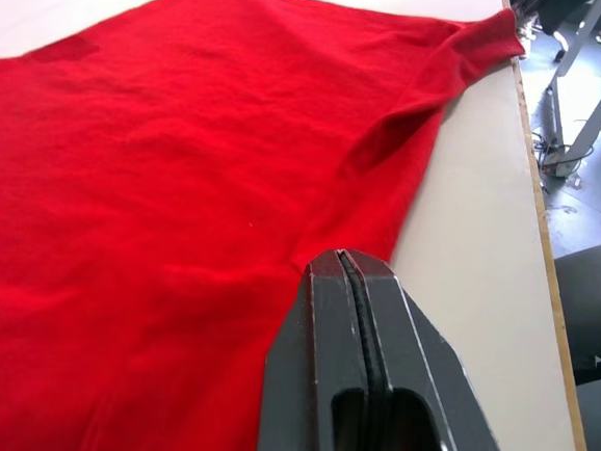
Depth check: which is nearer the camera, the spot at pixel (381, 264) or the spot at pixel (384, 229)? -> the spot at pixel (381, 264)
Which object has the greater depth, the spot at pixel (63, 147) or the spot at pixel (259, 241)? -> the spot at pixel (63, 147)
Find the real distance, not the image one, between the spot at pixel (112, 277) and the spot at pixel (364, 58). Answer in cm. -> 22.8 cm
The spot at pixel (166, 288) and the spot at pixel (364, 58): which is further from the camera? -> the spot at pixel (364, 58)
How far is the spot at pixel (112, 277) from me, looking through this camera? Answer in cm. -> 16.5 cm
